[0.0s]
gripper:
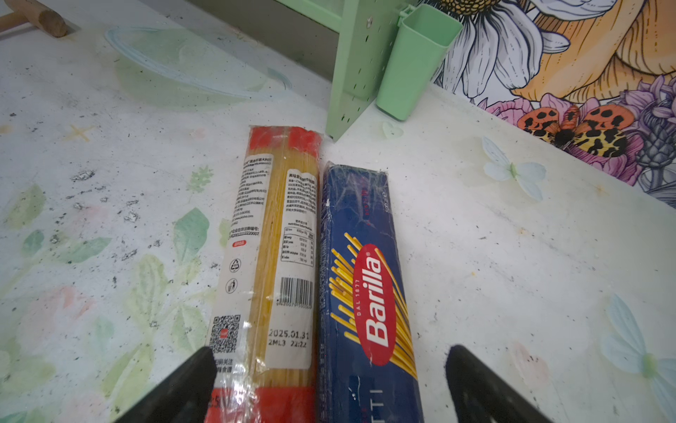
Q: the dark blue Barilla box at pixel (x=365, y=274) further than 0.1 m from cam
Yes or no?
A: yes
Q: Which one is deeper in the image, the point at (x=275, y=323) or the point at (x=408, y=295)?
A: point at (x=408, y=295)
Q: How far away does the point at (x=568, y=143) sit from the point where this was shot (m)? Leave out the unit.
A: 0.414
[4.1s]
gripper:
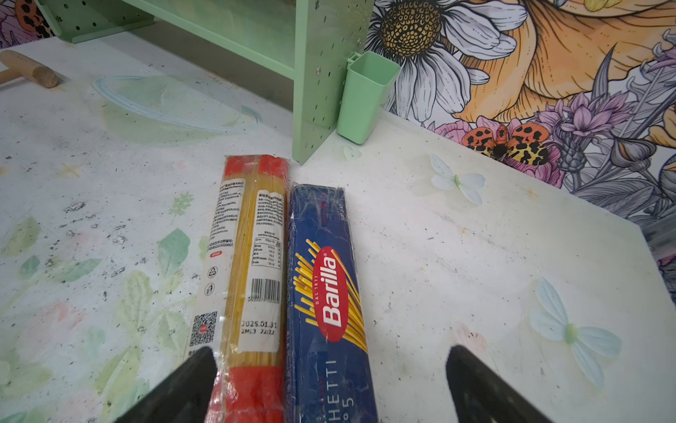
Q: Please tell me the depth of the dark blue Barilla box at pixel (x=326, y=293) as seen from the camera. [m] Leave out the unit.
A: 0.215
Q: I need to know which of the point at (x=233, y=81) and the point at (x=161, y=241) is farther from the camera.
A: point at (x=233, y=81)
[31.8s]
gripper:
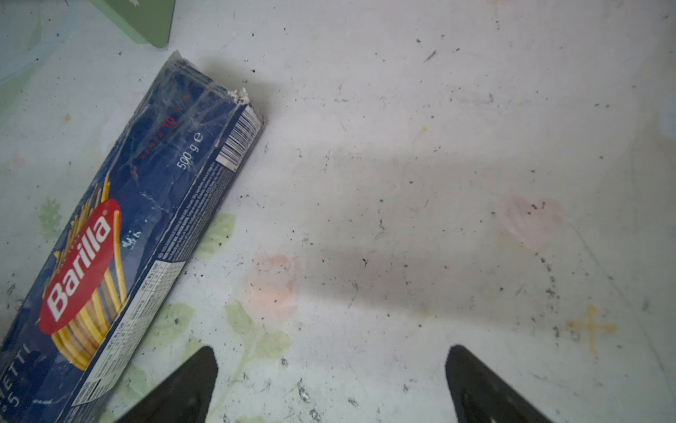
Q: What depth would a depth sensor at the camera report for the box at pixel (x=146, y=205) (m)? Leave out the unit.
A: 0.144
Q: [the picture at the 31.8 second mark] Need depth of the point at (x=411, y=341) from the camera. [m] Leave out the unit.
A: 0.153
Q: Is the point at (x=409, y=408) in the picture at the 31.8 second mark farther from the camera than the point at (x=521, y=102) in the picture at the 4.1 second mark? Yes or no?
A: no
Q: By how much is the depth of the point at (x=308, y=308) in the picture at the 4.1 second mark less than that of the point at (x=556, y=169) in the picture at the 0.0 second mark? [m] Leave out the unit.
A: 0.161
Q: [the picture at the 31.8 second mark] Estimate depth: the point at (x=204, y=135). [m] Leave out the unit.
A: 0.142
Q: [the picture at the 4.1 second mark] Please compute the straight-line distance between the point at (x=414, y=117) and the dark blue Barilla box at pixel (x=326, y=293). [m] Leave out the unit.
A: 0.449
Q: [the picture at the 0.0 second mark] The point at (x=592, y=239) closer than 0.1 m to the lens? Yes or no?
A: no
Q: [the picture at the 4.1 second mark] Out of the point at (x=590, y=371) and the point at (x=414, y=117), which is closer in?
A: point at (x=590, y=371)
